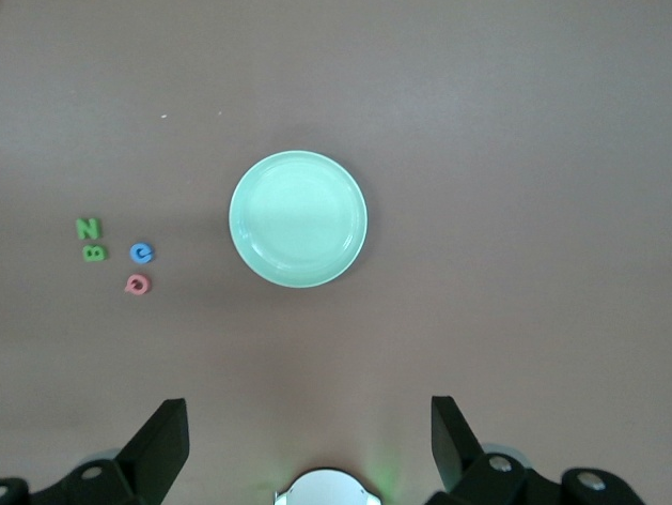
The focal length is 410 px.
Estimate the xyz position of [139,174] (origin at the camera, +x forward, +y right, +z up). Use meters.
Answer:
(0.611, -0.291, 0.115)

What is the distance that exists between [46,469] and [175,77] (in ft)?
2.380

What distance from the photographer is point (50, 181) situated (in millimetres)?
618

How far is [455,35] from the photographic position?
552 millimetres

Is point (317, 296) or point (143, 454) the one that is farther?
point (317, 296)

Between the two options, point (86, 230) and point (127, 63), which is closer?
point (127, 63)

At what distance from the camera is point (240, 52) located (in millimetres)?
567

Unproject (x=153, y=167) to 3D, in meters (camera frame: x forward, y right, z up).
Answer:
(0.607, -0.269, 0.125)

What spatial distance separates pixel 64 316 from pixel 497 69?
2.494ft

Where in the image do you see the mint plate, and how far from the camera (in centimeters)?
(298, 218), 61.3 centimeters

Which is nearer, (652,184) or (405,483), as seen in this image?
(652,184)

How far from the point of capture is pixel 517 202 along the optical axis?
601 mm

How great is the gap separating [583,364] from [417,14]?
1.918 ft

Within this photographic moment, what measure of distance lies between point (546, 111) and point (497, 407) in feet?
1.526

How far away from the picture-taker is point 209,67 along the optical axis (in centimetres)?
57.3

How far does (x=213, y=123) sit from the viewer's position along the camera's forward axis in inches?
23.24

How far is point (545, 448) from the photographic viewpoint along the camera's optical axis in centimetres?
69.6

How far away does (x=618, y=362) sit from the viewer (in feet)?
2.143
